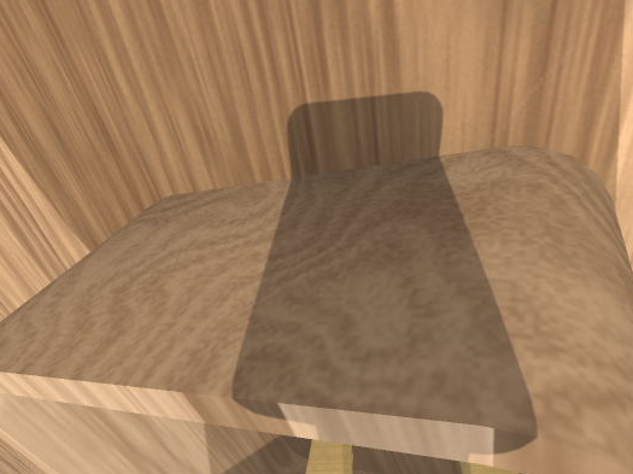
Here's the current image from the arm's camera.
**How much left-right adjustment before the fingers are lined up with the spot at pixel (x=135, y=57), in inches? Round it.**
left 2

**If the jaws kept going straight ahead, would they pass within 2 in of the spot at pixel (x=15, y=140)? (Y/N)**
N

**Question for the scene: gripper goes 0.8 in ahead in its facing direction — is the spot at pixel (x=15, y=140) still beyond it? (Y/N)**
Y

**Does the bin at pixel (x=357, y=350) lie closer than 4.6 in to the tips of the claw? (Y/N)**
Y

